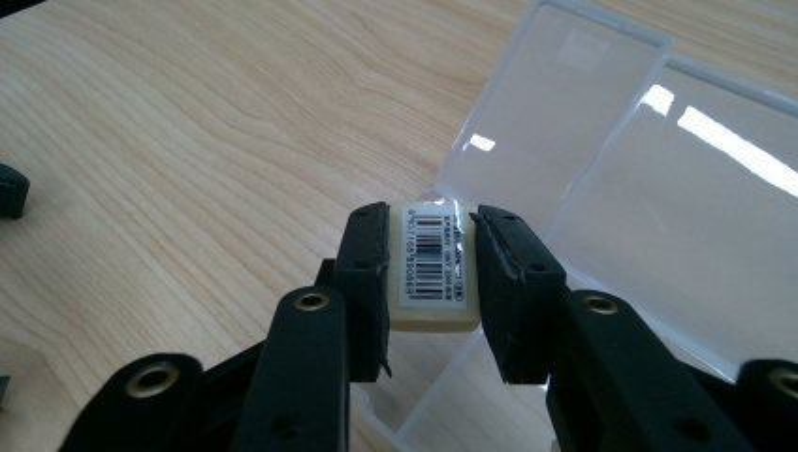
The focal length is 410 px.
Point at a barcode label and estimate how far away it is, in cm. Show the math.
Position in the image: (433, 225)
Edges: (401, 256), (462, 256)
Apparent size = 462 - 401 = 61 px
Real size ≈ 1.4 cm
Distance from the camera = focal length · real size / apparent size = 410 · 1.4 / 61 = 9.4 cm
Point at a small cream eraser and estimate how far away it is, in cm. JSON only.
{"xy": [433, 290], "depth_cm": 9.3}
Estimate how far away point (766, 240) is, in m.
0.114
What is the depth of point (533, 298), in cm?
7.4
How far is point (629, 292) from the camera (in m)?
0.131
